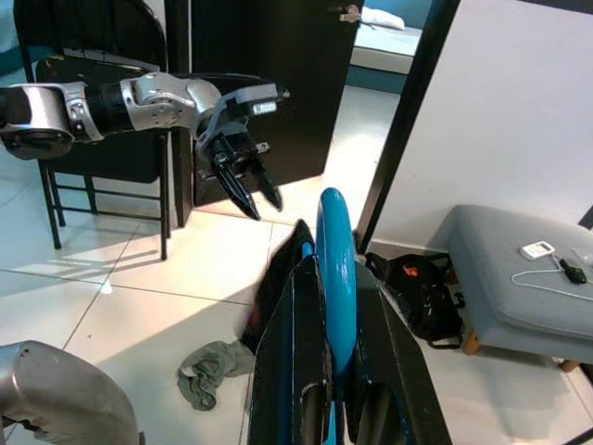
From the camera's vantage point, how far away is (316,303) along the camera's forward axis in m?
0.075

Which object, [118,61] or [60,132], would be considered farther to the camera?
[118,61]

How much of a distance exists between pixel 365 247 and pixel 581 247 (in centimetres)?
70.3

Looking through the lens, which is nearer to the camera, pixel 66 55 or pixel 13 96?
pixel 13 96

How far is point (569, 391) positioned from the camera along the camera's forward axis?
113.9 cm

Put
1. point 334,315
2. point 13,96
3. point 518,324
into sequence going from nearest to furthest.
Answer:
point 334,315 → point 13,96 → point 518,324

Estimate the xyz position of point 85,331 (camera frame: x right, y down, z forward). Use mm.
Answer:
(-632, 334, 1115)

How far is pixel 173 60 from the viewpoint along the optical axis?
3.646 ft

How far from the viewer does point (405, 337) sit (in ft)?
0.264

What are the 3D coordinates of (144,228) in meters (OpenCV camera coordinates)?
(-0.600, 0.032, 1.466)

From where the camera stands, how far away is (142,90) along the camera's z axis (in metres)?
0.427

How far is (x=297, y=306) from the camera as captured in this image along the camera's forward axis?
7.7cm

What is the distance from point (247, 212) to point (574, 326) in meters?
1.024

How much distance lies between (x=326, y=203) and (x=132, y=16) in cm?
115.2

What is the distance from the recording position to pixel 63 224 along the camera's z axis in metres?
1.414

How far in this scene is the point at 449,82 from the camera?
3.715 feet

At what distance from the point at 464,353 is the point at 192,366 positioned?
0.857 meters

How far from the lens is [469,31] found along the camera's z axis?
1.048 meters

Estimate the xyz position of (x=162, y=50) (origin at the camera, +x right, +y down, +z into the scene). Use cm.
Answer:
(-37.8, -48.2, 104.8)

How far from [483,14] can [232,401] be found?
127.2cm

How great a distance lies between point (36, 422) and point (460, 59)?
1246mm

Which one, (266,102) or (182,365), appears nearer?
(266,102)

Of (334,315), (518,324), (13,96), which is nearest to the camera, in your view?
(334,315)
